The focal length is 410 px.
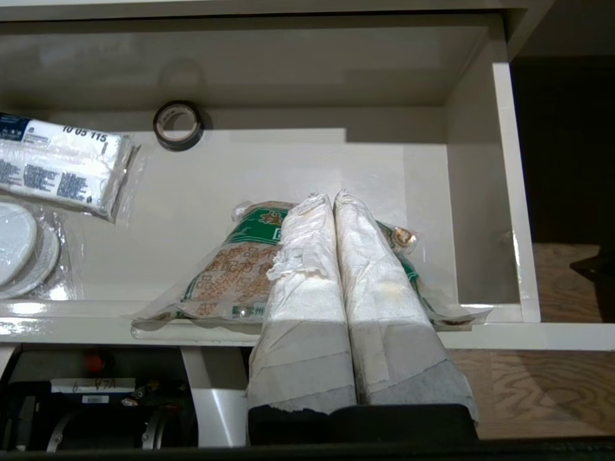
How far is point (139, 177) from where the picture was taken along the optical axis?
52.6cm

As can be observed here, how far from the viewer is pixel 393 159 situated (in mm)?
524

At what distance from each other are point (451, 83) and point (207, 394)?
0.524 metres

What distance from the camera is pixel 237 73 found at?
0.461m

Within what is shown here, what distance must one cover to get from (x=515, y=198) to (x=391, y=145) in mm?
198

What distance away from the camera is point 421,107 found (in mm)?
535

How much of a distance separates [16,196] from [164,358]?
29.6 centimetres

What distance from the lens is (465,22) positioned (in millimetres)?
383

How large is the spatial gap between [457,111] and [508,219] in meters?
0.175

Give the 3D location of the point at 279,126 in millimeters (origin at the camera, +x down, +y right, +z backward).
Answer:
(-135, -37, -536)

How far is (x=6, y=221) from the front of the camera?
1.545 ft

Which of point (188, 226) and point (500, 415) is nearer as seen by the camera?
point (188, 226)

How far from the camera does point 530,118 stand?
0.970 m

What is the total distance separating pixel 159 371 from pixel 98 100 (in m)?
0.388

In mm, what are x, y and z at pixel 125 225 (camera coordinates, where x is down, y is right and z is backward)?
(-7, -228, -512)

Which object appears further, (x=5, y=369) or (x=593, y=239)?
(x=593, y=239)

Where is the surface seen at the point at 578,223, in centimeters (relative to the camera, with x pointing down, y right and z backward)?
(-1.5, 59.0, -91.4)

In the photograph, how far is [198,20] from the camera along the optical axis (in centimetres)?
38.1

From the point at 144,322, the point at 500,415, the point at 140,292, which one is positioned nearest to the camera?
the point at 144,322

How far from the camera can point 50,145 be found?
19.35 inches

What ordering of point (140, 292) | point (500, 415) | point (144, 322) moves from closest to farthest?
point (144, 322) < point (140, 292) < point (500, 415)

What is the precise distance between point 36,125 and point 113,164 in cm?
10.9
